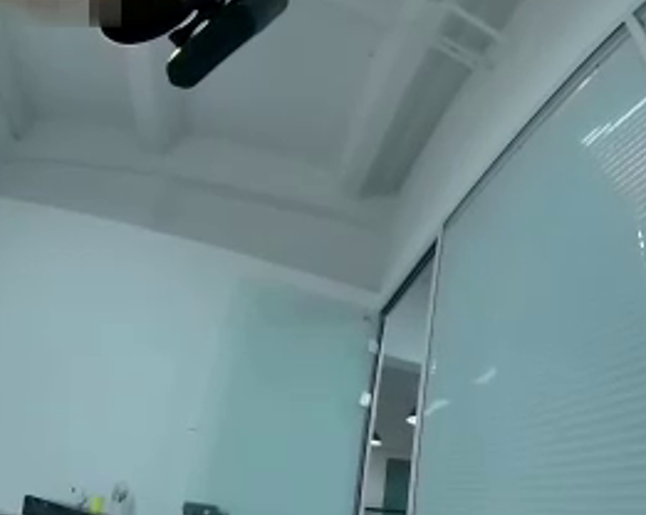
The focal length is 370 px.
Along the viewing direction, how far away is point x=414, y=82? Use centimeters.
236.5 cm.

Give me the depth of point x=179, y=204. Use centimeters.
278.4 cm.

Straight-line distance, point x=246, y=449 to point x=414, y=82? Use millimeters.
2325 mm.

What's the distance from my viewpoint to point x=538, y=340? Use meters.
0.710 m.

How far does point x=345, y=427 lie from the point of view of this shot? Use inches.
80.4 in.

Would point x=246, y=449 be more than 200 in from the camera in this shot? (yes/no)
No.

